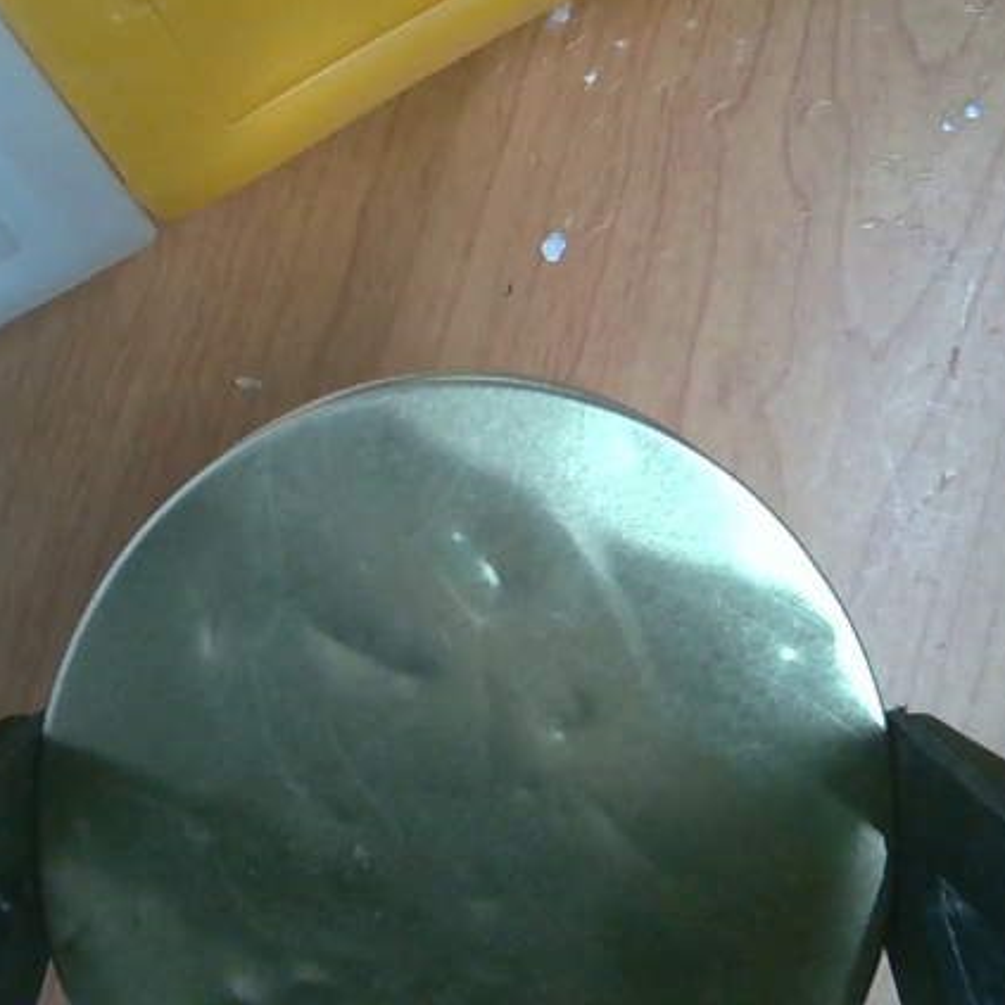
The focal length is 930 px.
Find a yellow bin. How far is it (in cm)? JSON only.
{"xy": [219, 62], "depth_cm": 11.8}
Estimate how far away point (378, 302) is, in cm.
15.8
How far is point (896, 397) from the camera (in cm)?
15.6
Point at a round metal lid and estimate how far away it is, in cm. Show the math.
Pixel: (462, 699)
Edge pixels: (55, 692), (875, 692)
Apparent size = 875 - 55 = 820 px
Actual size ≈ 7.1 cm
Distance from the camera = focal length * actual size / apparent size = 930 * 7.1 / 820 = 8.1 cm
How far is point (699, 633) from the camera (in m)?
0.08
